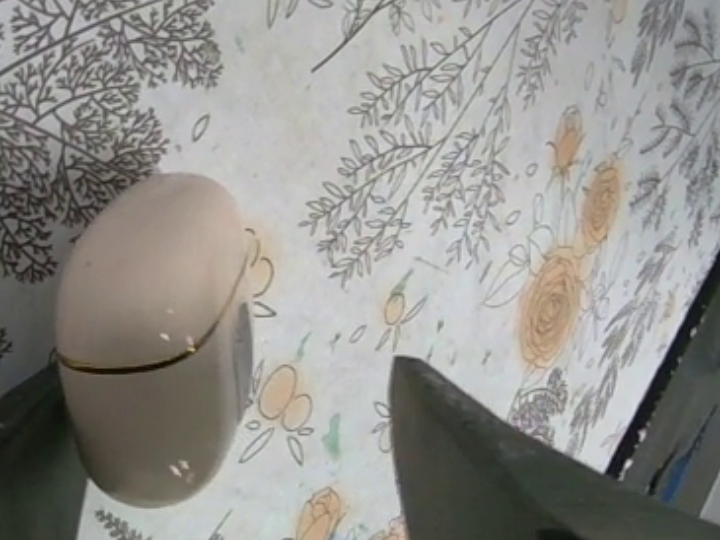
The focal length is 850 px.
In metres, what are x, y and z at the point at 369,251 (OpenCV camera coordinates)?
(0.002, -0.005, 0.206)

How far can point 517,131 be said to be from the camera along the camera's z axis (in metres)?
0.247

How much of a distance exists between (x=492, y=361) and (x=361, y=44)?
0.386 ft

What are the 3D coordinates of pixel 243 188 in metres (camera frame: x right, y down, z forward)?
(-0.024, -0.016, 0.169)

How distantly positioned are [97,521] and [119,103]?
0.080m

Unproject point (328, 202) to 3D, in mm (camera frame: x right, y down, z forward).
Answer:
(-8, -15, 191)

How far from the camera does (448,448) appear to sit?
0.343 ft

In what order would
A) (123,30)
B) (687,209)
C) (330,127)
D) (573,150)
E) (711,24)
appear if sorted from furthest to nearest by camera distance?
1. (687,209)
2. (711,24)
3. (573,150)
4. (330,127)
5. (123,30)

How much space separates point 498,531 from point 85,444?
59mm

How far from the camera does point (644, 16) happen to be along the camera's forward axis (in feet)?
0.969

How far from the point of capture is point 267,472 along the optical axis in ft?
0.640

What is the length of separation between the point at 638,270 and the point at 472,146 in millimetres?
139

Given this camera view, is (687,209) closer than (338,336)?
No

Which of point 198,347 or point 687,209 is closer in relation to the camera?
point 198,347

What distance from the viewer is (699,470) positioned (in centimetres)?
45.2

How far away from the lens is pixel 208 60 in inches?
6.10

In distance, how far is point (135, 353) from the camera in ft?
0.357

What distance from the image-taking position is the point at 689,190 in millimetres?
365

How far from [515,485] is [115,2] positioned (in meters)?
0.099

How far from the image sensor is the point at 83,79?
0.444 feet

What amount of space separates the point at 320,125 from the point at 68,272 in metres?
0.081

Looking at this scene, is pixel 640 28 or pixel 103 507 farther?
pixel 640 28

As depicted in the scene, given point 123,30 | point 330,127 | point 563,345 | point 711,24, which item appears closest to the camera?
point 123,30
